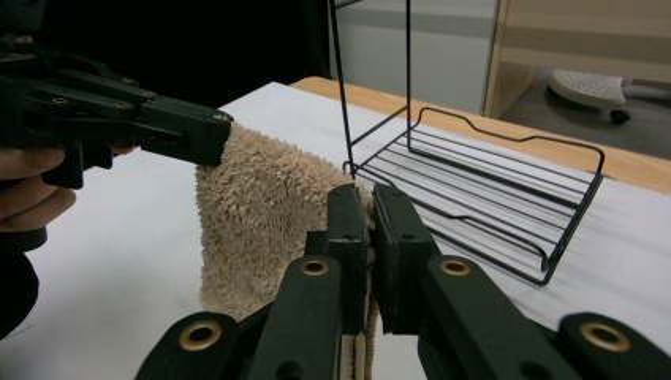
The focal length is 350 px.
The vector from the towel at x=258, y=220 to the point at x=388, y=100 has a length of 19 in.
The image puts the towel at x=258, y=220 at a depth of 7 in.
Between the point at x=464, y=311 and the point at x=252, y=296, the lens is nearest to the point at x=464, y=311.
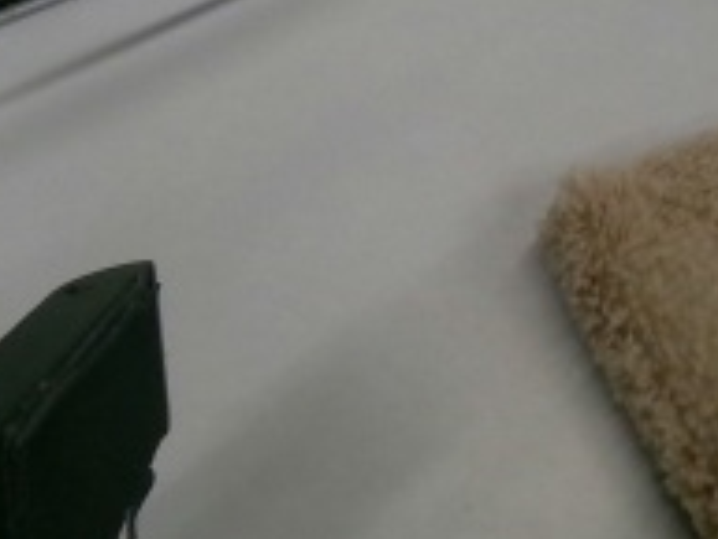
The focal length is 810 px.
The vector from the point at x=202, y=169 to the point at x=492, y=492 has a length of 3 in.
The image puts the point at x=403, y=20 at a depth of 8 in.
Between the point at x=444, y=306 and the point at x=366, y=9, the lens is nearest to the point at x=444, y=306.
